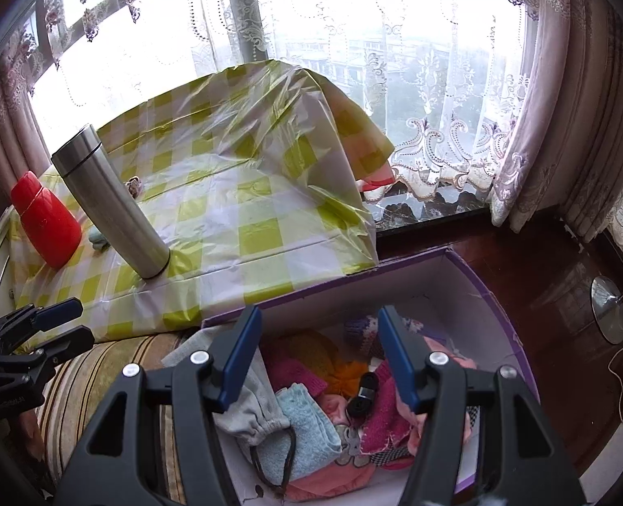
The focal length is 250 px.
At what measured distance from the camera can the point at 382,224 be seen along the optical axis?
102.2 cm

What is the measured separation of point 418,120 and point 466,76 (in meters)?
0.27

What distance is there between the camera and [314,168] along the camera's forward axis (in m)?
0.33

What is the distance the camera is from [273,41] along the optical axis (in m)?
0.54

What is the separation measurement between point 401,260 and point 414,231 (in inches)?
36.69

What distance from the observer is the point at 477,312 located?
9.49 inches

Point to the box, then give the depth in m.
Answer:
(471,275), 0.242 m

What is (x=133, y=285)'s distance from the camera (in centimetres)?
30.2

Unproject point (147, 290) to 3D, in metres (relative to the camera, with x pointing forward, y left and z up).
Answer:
(0.293, 0.230, -0.055)

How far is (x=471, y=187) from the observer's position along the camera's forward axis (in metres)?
1.03

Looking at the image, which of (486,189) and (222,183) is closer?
(222,183)

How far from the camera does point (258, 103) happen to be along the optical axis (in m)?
0.41

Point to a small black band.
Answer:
[364,395]

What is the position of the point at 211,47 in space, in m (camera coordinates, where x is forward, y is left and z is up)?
(0.479, 0.288, 0.565)

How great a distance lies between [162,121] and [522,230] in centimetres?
162.8

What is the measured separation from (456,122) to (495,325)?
0.87m

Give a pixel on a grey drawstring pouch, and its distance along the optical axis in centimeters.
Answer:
[256,413], 19.8 centimeters

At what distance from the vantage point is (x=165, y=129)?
51.9 cm

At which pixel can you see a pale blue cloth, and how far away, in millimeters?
[305,422], 203 millimeters

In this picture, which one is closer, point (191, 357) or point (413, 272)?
point (191, 357)

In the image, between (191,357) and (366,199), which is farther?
(366,199)
